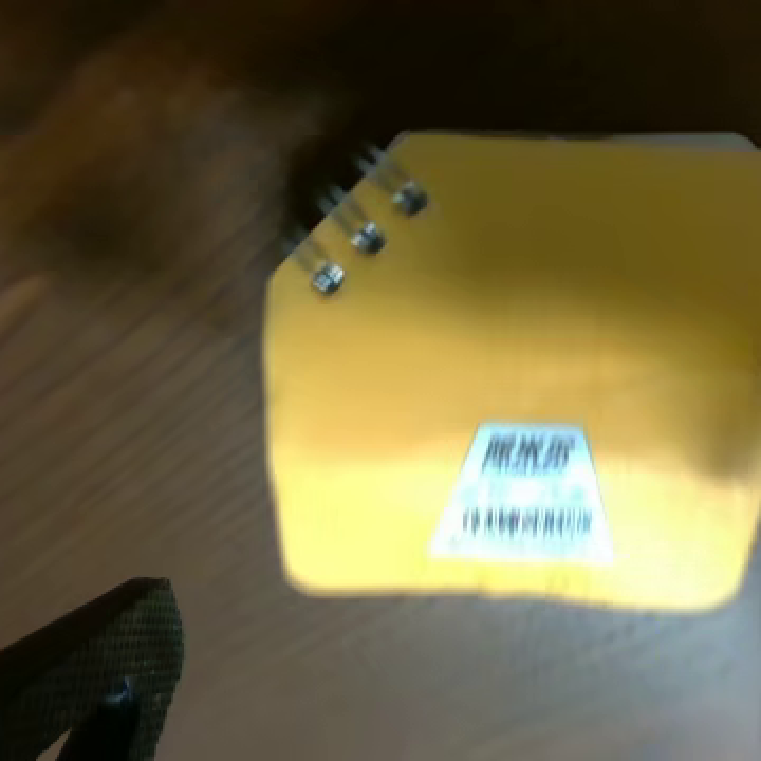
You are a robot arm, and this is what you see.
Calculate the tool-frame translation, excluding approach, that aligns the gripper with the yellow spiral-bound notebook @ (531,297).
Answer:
Right: 0.009 meters and up: 0.041 meters.
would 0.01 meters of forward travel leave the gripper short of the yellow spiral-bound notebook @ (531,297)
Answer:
Yes.
